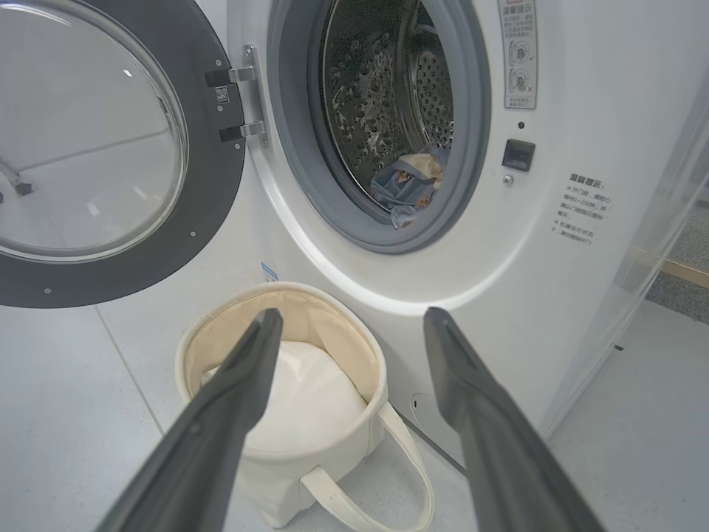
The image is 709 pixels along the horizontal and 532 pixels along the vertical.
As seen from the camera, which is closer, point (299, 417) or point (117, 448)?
point (299, 417)

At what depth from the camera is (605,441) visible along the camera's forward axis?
0.564m

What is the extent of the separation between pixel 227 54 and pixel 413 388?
0.533 m

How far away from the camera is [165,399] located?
0.668 m

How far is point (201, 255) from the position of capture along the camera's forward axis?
1058mm

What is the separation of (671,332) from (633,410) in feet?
0.810

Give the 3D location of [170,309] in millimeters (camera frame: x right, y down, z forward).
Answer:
(-443, 106, 871)

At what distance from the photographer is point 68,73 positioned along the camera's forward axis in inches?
14.79

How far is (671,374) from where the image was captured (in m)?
0.656

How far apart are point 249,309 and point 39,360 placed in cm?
54.6

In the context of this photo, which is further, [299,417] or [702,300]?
[702,300]

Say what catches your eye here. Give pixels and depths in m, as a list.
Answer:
- lone washing machine [621, 111]: 0.207 m

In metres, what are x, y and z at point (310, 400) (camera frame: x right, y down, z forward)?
(-0.067, 0.204, 0.550)

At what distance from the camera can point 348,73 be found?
1.720 feet

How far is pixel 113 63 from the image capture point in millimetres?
389

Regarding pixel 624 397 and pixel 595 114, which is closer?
pixel 595 114

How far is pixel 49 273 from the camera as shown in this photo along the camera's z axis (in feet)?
1.514

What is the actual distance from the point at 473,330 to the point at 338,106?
0.376 meters
